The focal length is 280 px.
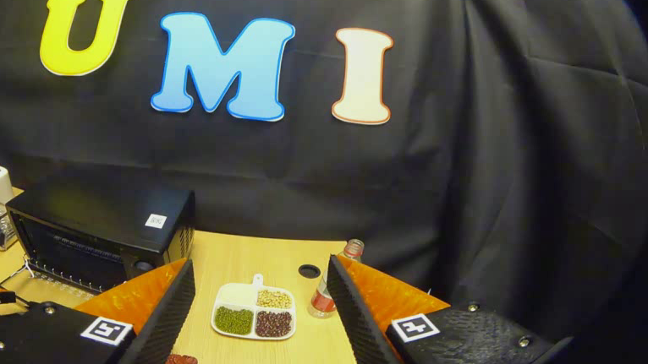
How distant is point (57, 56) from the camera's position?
0.37m

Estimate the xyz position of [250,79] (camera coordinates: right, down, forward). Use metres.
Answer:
(-0.166, -0.274, 0.580)

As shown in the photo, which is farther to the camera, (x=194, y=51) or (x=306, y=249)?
(x=306, y=249)

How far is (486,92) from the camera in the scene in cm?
67.1

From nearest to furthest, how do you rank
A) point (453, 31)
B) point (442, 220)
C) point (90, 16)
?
point (90, 16), point (453, 31), point (442, 220)

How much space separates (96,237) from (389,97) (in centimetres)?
74.7

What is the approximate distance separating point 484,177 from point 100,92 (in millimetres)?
1083

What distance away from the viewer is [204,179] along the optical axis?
629 millimetres

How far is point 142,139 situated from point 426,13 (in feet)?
3.04

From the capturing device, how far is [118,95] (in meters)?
0.49

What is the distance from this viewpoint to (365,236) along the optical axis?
820 mm

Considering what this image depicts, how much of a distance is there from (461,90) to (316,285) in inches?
29.24

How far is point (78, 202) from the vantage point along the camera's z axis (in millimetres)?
345

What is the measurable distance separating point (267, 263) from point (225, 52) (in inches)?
22.74

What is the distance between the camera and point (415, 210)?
0.84m

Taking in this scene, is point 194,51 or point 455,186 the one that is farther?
point 455,186

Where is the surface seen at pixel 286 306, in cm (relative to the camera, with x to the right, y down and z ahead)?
(-5.8, 27.9, 48.0)

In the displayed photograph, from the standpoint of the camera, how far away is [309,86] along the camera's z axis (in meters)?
0.63

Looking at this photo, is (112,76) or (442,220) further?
(442,220)

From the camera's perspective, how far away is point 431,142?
2.514 ft

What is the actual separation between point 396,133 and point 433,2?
0.52m

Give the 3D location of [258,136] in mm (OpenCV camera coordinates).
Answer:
(-157, -125, 633)

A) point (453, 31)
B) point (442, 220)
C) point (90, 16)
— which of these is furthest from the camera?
point (442, 220)
